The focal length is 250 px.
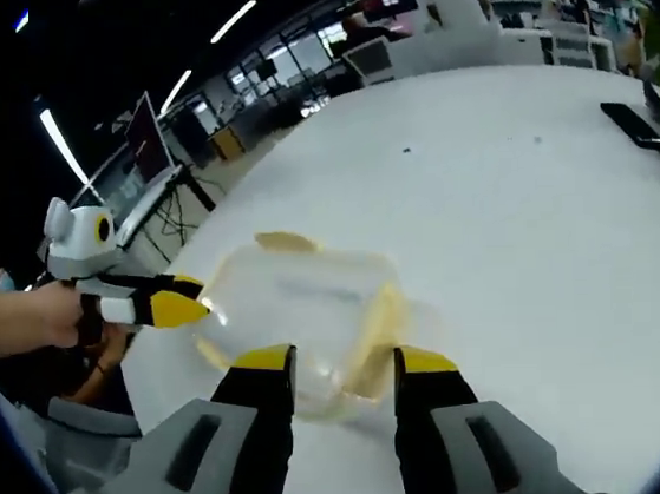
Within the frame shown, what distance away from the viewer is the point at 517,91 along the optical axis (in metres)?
0.35

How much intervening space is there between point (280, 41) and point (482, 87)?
16.667 ft

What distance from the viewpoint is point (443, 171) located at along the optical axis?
29.1 centimetres

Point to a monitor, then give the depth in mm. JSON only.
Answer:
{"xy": [142, 129], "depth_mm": 520}

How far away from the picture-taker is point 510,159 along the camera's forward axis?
0.24 metres

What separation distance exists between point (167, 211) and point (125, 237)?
45.3cm

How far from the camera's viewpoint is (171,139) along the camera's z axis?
400.8 cm

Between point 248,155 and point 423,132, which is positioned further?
point 248,155

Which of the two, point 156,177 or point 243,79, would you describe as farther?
point 243,79

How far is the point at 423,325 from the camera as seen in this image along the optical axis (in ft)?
0.59

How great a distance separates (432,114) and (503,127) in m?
0.17

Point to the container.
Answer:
[301, 305]

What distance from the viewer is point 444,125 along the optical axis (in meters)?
0.37

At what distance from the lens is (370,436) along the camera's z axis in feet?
0.45

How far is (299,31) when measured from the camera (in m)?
3.51

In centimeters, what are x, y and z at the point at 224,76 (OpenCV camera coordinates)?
(-227.7, -358.2, 405.2)

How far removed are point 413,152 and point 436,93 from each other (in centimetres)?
31.4

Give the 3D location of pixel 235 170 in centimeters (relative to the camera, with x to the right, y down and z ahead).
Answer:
(-161.6, -129.0, 391.5)

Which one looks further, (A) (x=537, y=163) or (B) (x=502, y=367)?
(A) (x=537, y=163)
